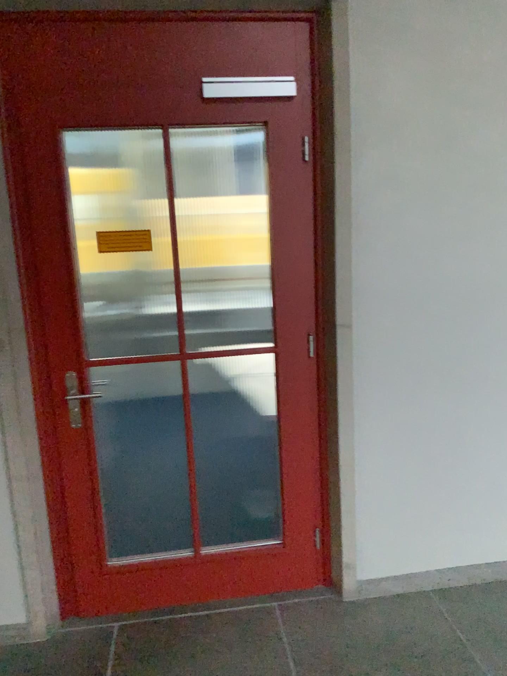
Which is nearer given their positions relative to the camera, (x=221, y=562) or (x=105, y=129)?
(x=105, y=129)

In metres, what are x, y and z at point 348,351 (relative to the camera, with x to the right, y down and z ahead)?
(0.39, 0.08, 2.25)

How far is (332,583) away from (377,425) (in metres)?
0.73

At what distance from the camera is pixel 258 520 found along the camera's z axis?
241 cm

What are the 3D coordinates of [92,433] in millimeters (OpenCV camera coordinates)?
(-639, 410, 2242)

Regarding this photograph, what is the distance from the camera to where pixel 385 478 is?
94.4 inches

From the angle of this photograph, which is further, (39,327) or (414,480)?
(414,480)

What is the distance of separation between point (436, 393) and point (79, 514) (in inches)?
61.5

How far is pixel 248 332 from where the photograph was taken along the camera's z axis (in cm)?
226

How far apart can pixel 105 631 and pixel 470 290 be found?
2.04 metres

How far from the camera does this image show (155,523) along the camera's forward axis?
237 cm

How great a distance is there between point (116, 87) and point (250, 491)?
167cm

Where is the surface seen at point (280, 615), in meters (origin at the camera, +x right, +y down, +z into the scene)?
(0.11, 1.18, 2.33)

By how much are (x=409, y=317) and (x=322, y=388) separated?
459 millimetres

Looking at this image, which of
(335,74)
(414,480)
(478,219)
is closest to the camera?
(335,74)

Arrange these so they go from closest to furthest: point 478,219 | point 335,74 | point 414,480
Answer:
point 335,74
point 478,219
point 414,480

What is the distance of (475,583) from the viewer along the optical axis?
2.47 m

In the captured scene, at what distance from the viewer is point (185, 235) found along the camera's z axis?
2170 millimetres

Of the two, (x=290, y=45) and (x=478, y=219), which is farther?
(x=478, y=219)

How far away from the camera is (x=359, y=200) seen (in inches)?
85.5

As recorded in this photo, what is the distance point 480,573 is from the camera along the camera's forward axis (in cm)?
250

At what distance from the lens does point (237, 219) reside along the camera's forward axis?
2.19m

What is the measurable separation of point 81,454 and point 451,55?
2105 mm
